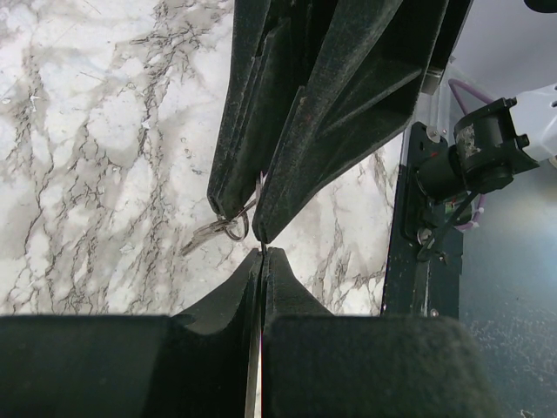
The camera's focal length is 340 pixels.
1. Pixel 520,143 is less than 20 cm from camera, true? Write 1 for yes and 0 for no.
0
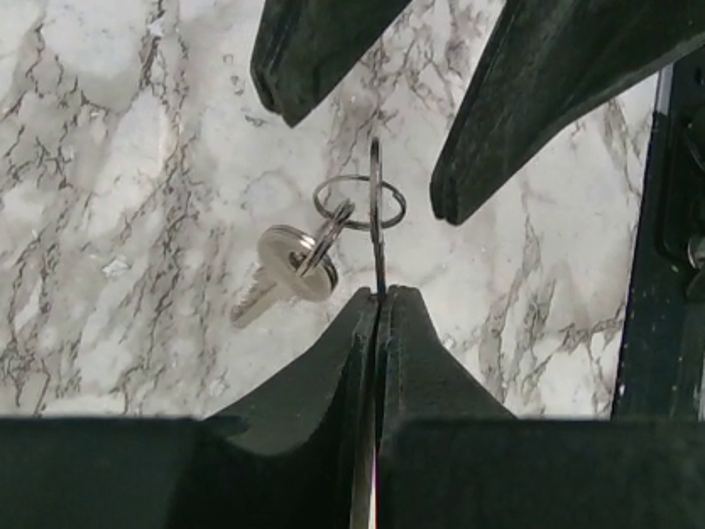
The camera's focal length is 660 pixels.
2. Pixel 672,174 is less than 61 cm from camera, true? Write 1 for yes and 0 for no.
1
